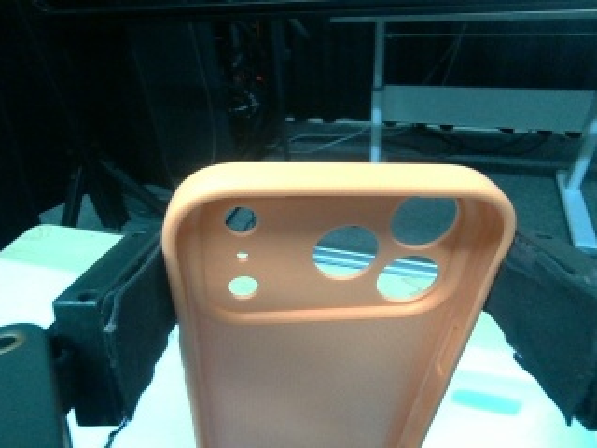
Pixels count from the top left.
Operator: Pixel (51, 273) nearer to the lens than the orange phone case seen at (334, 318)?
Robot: Nope.
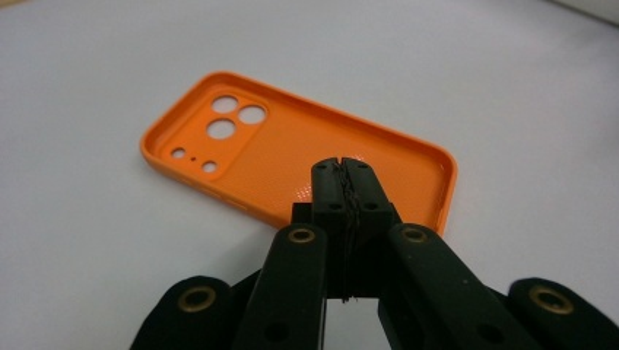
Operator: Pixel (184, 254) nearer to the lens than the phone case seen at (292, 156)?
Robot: Yep.
